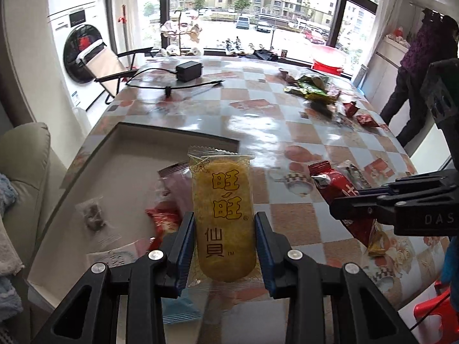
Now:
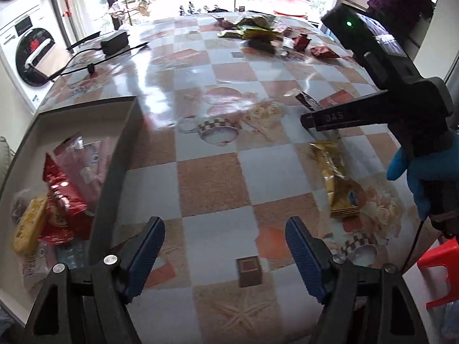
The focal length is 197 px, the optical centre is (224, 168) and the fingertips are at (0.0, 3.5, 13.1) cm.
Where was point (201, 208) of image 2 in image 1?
[289, 242]
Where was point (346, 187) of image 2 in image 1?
[379, 235]
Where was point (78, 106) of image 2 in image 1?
[173, 131]
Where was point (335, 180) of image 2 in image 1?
[373, 231]
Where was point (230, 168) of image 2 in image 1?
[308, 214]
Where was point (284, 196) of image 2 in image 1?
[341, 238]
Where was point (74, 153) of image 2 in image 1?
[186, 181]
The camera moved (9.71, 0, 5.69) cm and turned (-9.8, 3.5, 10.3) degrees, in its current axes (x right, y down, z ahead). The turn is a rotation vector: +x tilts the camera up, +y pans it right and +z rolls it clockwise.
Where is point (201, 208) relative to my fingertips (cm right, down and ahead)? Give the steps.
Match in image 1: (289, 242)
Lens distortion: too large to triangulate
Estimated depth ~ 17.6 cm
Right of the camera = (x - centre x) * depth / focal length = (201 - 224) * 17.6 / 197 = -2.1 cm
Down from the camera = (y - centre y) * depth / focal length = (208 - 168) * 17.6 / 197 = 3.6 cm
From the fingertips = (right, down, depth) - fingertips = (-2.1, 3.6, 17.6) - (0.0, 3.5, 13.1) = (-2.1, 0.1, 4.5) cm
Is that point where the fingertips would close? no
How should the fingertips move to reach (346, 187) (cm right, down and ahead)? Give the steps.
Match in image 1: (379, 235)
Lens distortion: too large to triangulate
Estimated depth ~ 17.7 cm
Right of the camera ~ 12.8 cm
Down from the camera ~ 1.9 cm
From the fingertips = (right, down, depth) - fingertips = (12.8, 1.9, 17.7) - (0.0, 3.5, 13.1) = (12.8, -1.6, 4.6) cm
Is that point where the fingertips would close? no
